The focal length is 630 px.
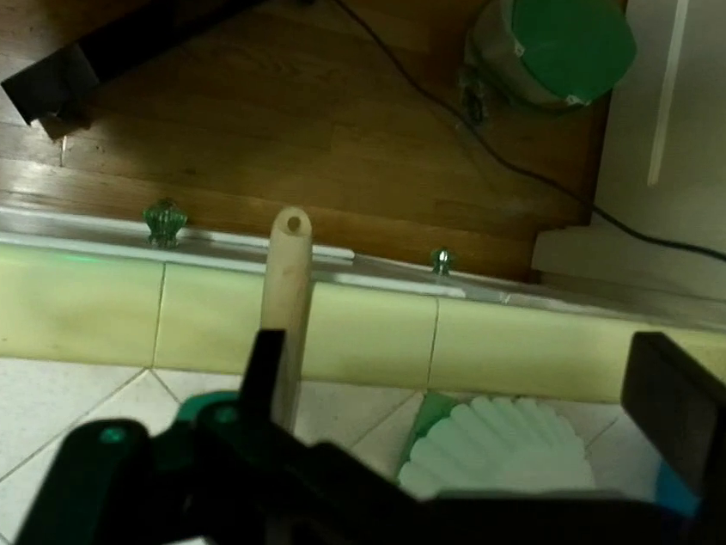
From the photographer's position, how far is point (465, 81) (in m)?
1.273

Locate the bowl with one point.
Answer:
(675, 491)

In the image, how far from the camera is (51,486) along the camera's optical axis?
0.303 ft

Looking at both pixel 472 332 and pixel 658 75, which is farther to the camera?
pixel 658 75

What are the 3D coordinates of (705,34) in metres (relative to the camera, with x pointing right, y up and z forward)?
(0.617, 0.429, 1.177)

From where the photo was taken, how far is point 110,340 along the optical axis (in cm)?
30.1

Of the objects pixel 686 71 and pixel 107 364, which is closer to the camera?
pixel 107 364

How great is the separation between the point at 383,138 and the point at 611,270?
1.594 feet

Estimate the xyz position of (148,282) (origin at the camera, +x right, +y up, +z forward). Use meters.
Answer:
(-0.105, -0.005, 0.304)

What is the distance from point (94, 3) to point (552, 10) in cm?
77.7

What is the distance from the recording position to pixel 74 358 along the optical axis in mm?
296

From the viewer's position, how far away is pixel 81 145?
1070 millimetres

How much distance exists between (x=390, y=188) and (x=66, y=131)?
1.948 feet

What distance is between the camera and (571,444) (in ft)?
1.211

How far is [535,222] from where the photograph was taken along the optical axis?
1359 mm

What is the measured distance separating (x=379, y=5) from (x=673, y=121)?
1.954 ft

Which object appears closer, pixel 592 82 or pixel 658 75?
pixel 592 82

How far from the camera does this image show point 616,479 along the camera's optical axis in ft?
1.365
